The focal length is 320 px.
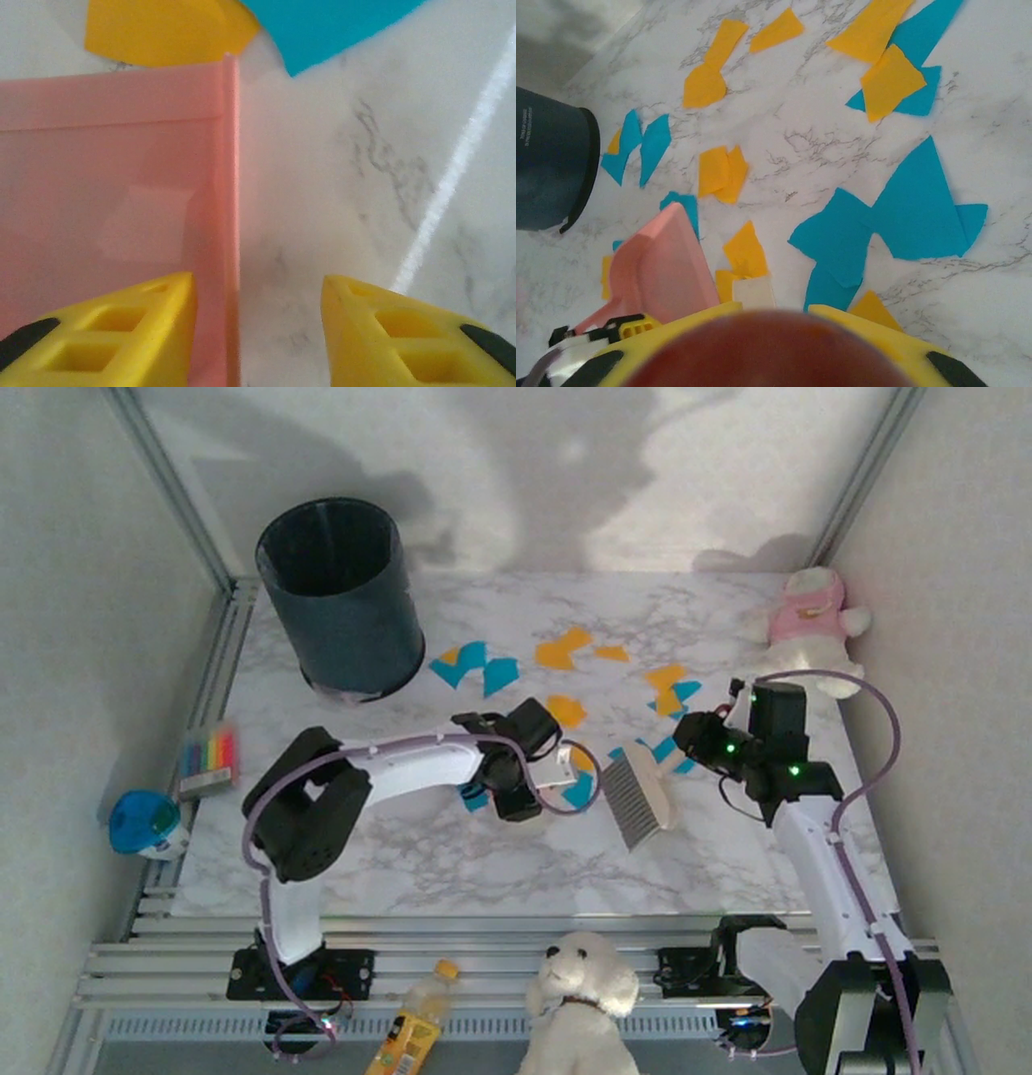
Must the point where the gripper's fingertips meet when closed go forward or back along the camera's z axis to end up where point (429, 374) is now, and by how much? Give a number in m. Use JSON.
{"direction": "back", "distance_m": 0.035}

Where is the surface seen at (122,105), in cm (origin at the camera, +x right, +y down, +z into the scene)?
(-4.2, -2.7, 9.8)

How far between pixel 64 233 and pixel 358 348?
0.336ft

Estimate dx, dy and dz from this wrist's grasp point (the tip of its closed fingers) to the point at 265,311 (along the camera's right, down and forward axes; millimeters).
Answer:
(2, 12, 14)

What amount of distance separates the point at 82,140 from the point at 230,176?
0.050 meters

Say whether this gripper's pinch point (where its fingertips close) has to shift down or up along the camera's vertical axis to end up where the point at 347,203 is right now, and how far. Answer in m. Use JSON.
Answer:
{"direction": "up", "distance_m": 0.026}

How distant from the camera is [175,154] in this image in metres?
0.099

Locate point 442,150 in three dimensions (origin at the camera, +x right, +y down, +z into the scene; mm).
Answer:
(54, -12, 90)

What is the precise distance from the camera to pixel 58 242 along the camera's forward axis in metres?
0.113

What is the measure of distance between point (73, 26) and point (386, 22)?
9.1 centimetres

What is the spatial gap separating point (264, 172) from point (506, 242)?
0.076m

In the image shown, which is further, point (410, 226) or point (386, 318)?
point (410, 226)

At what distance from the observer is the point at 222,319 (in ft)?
0.368

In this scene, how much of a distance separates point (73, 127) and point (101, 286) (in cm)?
5.7

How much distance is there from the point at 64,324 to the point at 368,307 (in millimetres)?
68

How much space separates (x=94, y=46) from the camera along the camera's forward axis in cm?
9.5

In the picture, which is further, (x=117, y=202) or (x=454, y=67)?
(x=117, y=202)

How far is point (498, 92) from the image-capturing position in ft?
0.279

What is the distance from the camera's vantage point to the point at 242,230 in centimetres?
10.3

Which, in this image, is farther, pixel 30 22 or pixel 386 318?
pixel 30 22

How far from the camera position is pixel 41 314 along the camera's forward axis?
11.9cm

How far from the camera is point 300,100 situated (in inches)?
3.61

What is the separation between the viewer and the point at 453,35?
0.083 m

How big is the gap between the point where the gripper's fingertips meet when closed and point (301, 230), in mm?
22

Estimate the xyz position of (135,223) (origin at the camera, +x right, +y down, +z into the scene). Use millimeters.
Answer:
(-41, 10, 107)
